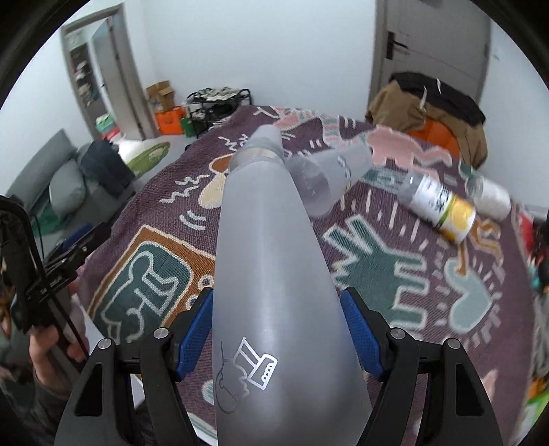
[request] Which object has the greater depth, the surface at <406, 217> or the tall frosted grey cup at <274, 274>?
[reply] the surface at <406, 217>
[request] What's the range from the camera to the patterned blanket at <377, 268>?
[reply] 240 millimetres
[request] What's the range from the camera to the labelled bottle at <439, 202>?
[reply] 234 millimetres
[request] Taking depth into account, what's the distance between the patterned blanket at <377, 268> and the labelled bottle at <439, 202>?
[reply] 137 millimetres
